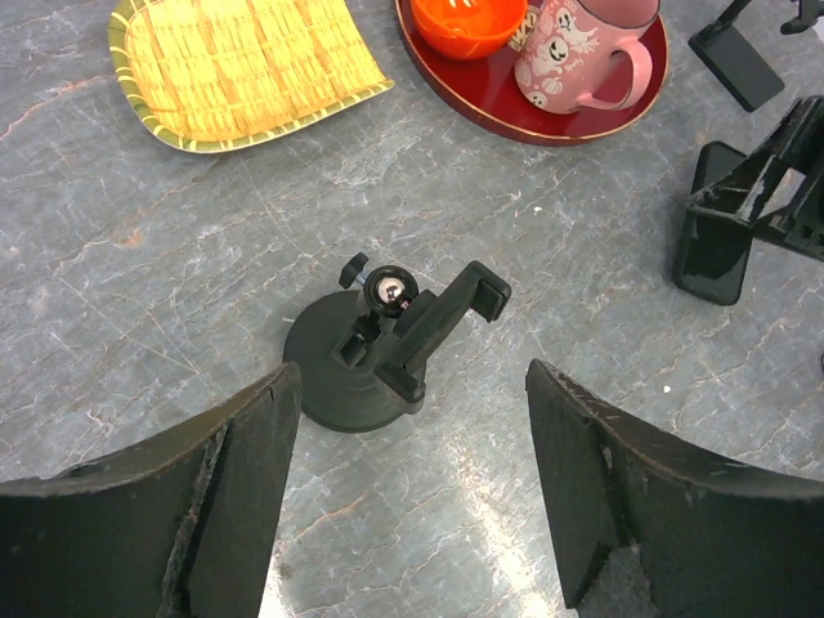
Prompt: Tell me how much farther the gripper must advance to line up with the red tray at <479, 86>. I need it in m. No need to be exact. Digits only.
Response: 0.41

Prompt: From the jaws, how far left or right is the red tray (m)? No need to be exact.
Response: 0.06 to the right

Prompt: What forward advance puts the fingertips level with the stand at <362, 346> (m)? No need to be exact. Digits only.
Response: 0.07

Prompt: Is the gripper currently to the right of the stand at <362, 346>, so that it must move left?
Response: yep

